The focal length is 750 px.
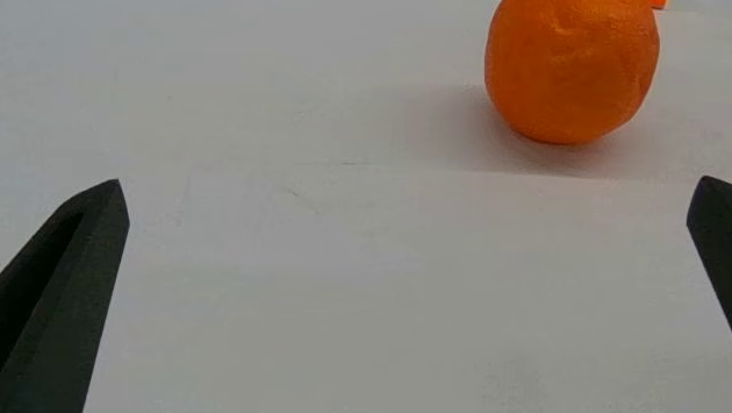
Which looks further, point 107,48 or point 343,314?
point 107,48

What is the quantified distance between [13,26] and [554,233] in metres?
0.31

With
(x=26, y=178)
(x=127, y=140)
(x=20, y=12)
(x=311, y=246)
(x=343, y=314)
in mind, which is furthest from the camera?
(x=20, y=12)

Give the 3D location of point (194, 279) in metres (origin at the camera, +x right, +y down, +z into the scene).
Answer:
(-0.063, 0.027, 0.272)

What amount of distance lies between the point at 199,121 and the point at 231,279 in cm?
10.7

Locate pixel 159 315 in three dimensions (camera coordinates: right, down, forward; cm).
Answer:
(-7.1, 3.8, 25.7)

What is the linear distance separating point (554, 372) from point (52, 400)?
0.632 feet

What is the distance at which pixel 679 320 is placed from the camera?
0.883ft

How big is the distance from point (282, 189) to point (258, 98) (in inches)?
2.85

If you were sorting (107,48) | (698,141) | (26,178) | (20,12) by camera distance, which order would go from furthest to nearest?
(20,12) → (107,48) → (698,141) → (26,178)

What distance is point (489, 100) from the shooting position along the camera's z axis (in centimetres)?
38.0

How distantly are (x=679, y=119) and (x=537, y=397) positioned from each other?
0.660ft

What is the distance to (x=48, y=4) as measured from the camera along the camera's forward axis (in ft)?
1.43

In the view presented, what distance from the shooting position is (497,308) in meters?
0.27

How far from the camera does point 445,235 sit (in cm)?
29.9

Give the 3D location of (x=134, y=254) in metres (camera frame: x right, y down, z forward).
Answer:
(-0.087, 0.018, 0.280)

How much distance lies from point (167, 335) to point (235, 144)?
0.11m

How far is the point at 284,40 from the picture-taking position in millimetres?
419

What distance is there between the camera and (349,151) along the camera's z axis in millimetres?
340

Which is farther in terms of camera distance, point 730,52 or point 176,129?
point 730,52

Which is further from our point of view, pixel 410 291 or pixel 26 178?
pixel 26 178

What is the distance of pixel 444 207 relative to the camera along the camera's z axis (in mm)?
312

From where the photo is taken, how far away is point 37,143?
33.1 centimetres
